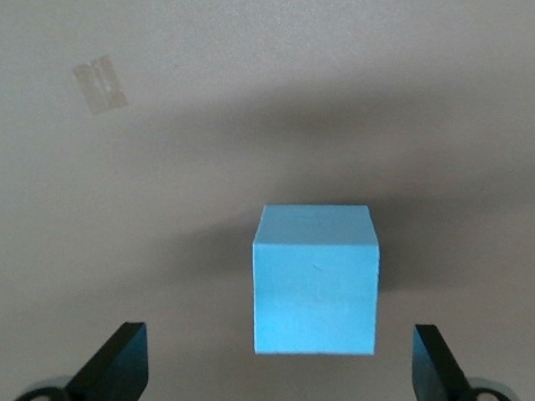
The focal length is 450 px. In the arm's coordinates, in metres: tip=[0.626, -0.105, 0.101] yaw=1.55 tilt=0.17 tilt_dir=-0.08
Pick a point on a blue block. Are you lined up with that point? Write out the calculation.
Blue block: pixel (317, 280)
Spot straight below the gripper: (287, 285)
Error right in the picture: about 0.013 m
Error up in the picture: about 0.002 m
Picture right, in the arm's axes = (cos(yaw), sin(yaw)) = (cos(1.55), sin(1.55)) = (0.021, 1.000)
Picture up, in the arm's axes = (-sin(yaw), cos(yaw)) = (-1.000, 0.021)
Move = error right * picture right + error up * picture up = 0.013 * (0.021, 1.000) + 0.002 * (-1.000, 0.021) = (-0.002, 0.013) m
Target = tip + move = (0.626, -0.105) + (-0.002, 0.013) = (0.624, -0.092) m
Length of the move = sqrt((-0.002)^2 + 0.013^2) = 0.013 m
Lined up (within 0.02 m)? 0.013 < 0.02, so yes
